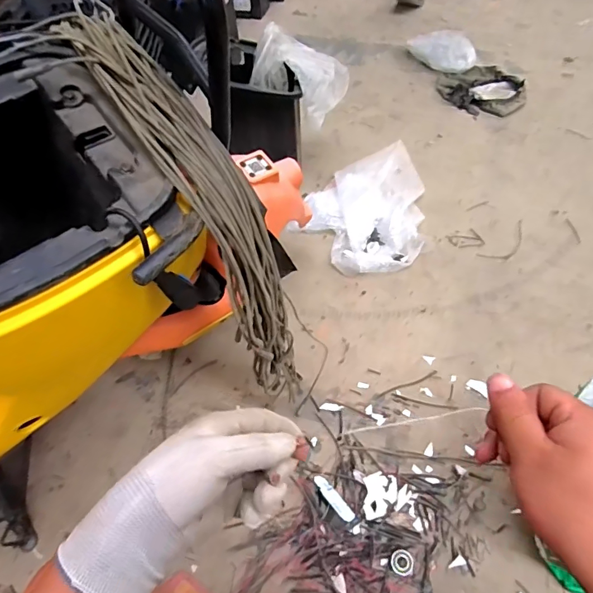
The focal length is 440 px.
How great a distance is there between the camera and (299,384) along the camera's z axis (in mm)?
881

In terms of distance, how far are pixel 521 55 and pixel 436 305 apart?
4.388 feet

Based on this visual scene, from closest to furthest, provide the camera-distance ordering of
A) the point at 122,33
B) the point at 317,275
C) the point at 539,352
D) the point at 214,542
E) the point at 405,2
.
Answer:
the point at 122,33, the point at 214,542, the point at 539,352, the point at 317,275, the point at 405,2

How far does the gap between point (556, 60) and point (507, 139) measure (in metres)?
0.577

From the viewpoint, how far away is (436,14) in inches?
80.06

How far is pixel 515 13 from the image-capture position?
199.4cm

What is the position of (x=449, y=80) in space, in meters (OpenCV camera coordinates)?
(0.556, -0.786, 1.620)

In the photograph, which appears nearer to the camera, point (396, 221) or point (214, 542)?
point (214, 542)

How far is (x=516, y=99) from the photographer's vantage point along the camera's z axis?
152.7cm

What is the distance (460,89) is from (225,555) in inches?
62.29

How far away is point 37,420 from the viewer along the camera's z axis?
2.213 feet

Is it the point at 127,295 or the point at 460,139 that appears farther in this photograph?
the point at 460,139

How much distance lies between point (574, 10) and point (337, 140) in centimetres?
147.0

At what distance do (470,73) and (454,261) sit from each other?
3.087 feet

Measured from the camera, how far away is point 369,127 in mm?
1472

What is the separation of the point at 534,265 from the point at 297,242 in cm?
58.5

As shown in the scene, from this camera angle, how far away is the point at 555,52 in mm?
1732

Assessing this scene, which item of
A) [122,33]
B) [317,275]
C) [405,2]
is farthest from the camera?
[405,2]

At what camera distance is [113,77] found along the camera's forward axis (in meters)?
0.451

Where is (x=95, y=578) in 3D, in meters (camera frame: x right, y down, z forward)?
(-0.119, 0.167, 0.263)

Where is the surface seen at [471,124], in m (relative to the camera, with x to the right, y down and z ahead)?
(0.582, -0.571, 1.478)

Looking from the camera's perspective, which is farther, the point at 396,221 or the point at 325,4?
the point at 325,4

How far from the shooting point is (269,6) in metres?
2.178
